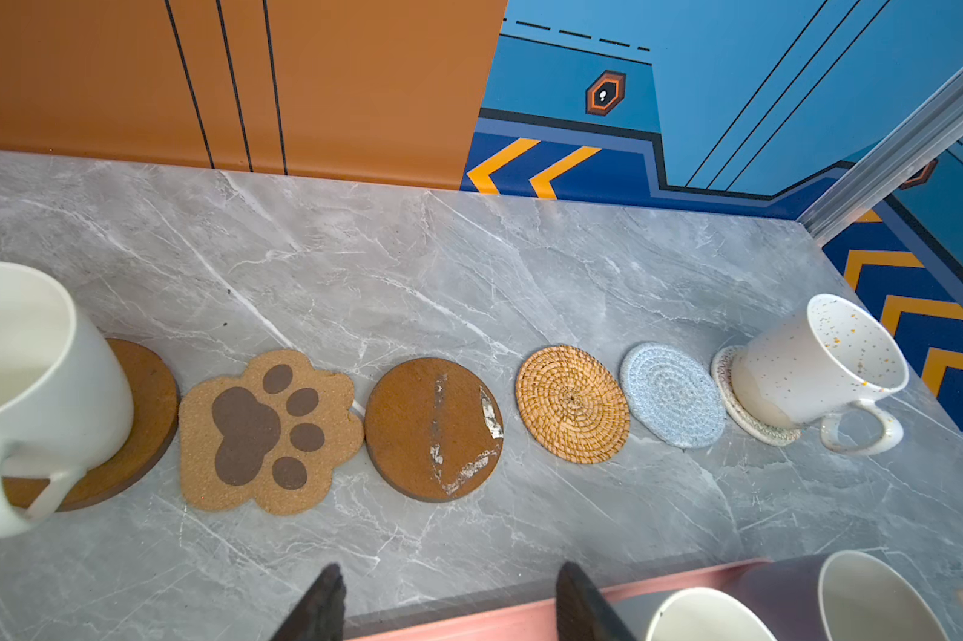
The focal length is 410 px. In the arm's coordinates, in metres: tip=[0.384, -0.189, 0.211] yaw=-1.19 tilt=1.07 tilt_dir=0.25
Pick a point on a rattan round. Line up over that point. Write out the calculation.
Rattan round: at (571, 406)
Spot straight below the gripper: (372, 626)
Offset right in the image ≈ 0.158 m
Offset up in the image ≈ 0.154 m
Image right, in the arm's axes = (cos(yaw), sin(yaw)) = (cos(-1.19), sin(-1.19)) = (0.372, -0.928)
Image up, in the arm's axes = (-sin(yaw), cos(yaw)) = (0.928, 0.372)
Move = offset right * image right + offset up * image up = 0.158 * (0.372, -0.928) + 0.154 * (0.928, 0.372) = (0.202, -0.089) m
Target = tip + move = (0.384, -0.189) + (0.202, -0.089) = (0.586, -0.278) m
Distance to move = sqrt(0.202^2 + (-0.089)^2) = 0.221 m
Lined up before the move (within 0.02 m)? 0.221 >= 0.02, so no
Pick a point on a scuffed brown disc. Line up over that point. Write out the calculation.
Scuffed brown disc: at (432, 427)
Spot straight below the gripper: (372, 626)
Offset right in the image ≈ 0.032 m
Offset up in the image ≈ 0.122 m
Image right, in the arm's axes = (cos(yaw), sin(yaw)) = (cos(-1.19), sin(-1.19)) = (0.372, -0.928)
Image up, in the arm's axes = (-sin(yaw), cos(yaw)) = (0.928, 0.372)
Move = offset right * image right + offset up * image up = 0.032 * (0.372, -0.928) + 0.122 * (0.928, 0.372) = (0.125, 0.016) m
Target = tip + move = (0.384, -0.189) + (0.125, 0.016) = (0.509, -0.173) m
Distance to move = sqrt(0.125^2 + 0.016^2) = 0.126 m
Lined up before the move (within 0.02 m)? 0.126 >= 0.02, so no
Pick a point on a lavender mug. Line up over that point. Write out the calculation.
Lavender mug: at (791, 603)
Spot straight below the gripper: (372, 626)
Offset right in the image ≈ 0.243 m
Offset up in the image ≈ 0.008 m
Image right, in the arm's axes = (cos(yaw), sin(yaw)) = (cos(-1.19), sin(-1.19)) = (0.372, -0.928)
Image up, in the arm's axes = (-sin(yaw), cos(yaw)) = (0.928, 0.372)
Move = offset right * image right + offset up * image up = 0.243 * (0.372, -0.928) + 0.008 * (0.928, 0.372) = (0.098, -0.223) m
Target = tip + move = (0.384, -0.189) + (0.098, -0.223) = (0.482, -0.412) m
Distance to move = sqrt(0.098^2 + (-0.223)^2) = 0.244 m
Lined up before the move (within 0.02 m)? 0.244 >= 0.02, so no
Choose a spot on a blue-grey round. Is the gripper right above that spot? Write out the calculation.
Blue-grey round: at (671, 396)
Spot straight below the gripper: (372, 626)
Offset right in the image ≈ 0.263 m
Offset up in the image ≈ 0.174 m
Image right, in the arm's axes = (cos(yaw), sin(yaw)) = (cos(-1.19), sin(-1.19)) = (0.372, -0.928)
Image up, in the arm's axes = (-sin(yaw), cos(yaw)) = (0.928, 0.372)
Move = offset right * image right + offset up * image up = 0.263 * (0.372, -0.928) + 0.174 * (0.928, 0.372) = (0.259, -0.179) m
Target = tip + move = (0.384, -0.189) + (0.259, -0.179) = (0.643, -0.368) m
Distance to move = sqrt(0.259^2 + (-0.179)^2) = 0.315 m
Lined up (within 0.02 m)? 0.315 >= 0.02, so no
